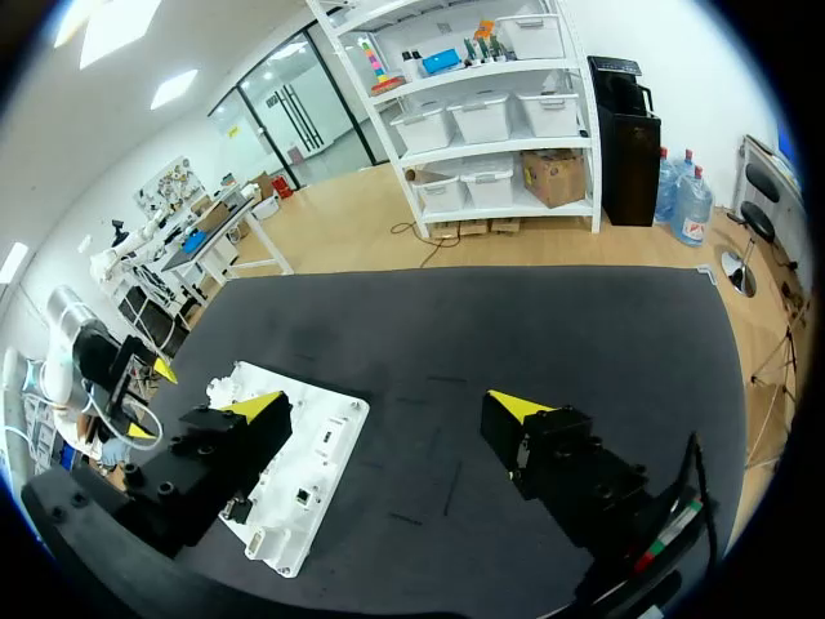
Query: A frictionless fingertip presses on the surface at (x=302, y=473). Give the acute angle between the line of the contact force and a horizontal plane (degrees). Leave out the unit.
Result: 89
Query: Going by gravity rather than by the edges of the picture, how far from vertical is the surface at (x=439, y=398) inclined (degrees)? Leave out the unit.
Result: 90
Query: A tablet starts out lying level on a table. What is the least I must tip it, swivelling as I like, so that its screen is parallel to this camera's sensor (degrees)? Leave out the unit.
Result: 45
